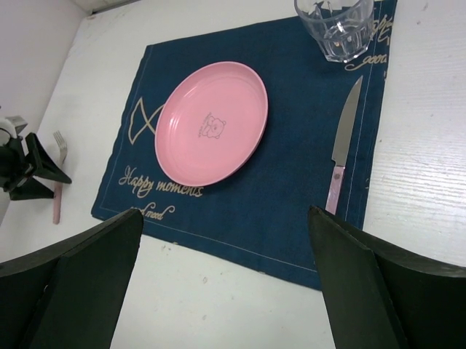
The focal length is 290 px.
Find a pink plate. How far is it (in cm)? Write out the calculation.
Location: (211, 125)
Edges: (164, 171), (258, 77)
Size in pixels = sqrt((258 - 164)^2 + (171 - 77)^2) = 133 px
Real size ≈ 19.7 cm
Distance = focal length * real size / size in pixels = 290 * 19.7 / 133 = 43.0 cm
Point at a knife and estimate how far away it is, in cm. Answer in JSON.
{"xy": [348, 114], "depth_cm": 34.7}
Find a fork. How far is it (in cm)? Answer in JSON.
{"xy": [60, 141], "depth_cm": 66.5}
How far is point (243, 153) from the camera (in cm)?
39.9
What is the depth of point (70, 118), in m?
0.677
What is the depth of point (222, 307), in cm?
36.0
